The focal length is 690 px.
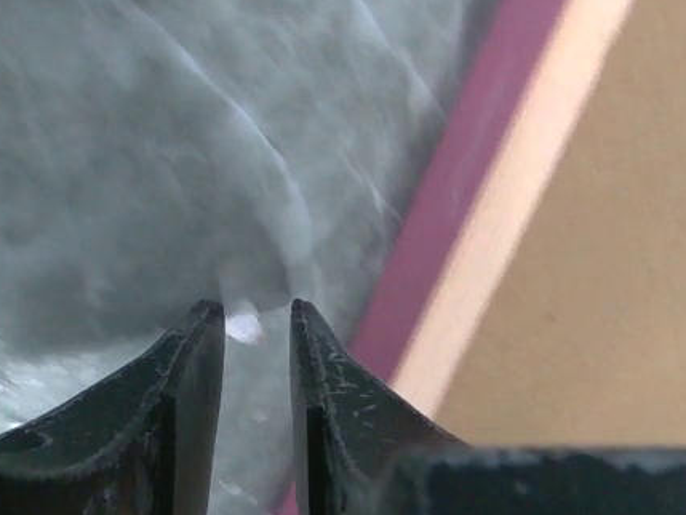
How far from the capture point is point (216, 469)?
6.64 inches

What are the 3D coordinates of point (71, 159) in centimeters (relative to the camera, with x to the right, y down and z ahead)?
(-5.0, -1.8, 12.3)

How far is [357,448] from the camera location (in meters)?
0.073

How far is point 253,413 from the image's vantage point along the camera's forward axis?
0.546 feet

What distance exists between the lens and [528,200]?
160 mm

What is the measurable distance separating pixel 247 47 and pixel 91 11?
1.15 inches

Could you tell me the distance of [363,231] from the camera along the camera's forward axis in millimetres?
158

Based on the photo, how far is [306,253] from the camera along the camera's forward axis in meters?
0.154

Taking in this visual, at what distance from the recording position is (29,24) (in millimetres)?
111

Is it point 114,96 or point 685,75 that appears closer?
point 114,96

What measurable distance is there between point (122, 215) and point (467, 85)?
7.9 centimetres

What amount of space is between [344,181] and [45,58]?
66 millimetres

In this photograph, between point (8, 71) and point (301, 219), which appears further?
point (301, 219)

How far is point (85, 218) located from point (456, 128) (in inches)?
3.23

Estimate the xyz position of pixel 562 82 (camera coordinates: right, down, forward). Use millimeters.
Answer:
(46, -37, 150)

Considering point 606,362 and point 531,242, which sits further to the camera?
point 606,362

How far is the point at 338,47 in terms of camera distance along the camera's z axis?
0.137 metres

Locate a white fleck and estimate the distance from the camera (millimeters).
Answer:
[243, 325], 155 millimeters
